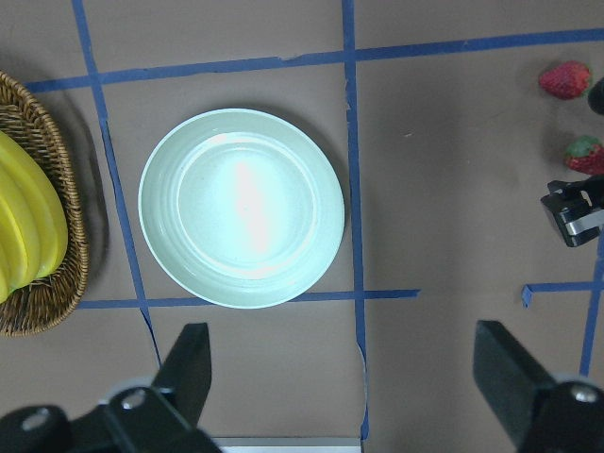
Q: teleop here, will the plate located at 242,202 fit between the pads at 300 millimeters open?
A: yes
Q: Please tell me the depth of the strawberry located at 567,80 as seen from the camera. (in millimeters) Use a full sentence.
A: The range from the camera to the strawberry located at 567,80 is 360 millimeters.
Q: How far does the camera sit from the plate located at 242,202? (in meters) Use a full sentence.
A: The plate located at 242,202 lies at roughly 0.432 meters from the camera.
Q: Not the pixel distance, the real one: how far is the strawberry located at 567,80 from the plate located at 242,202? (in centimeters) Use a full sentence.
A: The straight-line distance between the strawberry located at 567,80 and the plate located at 242,202 is 30.2 centimeters.
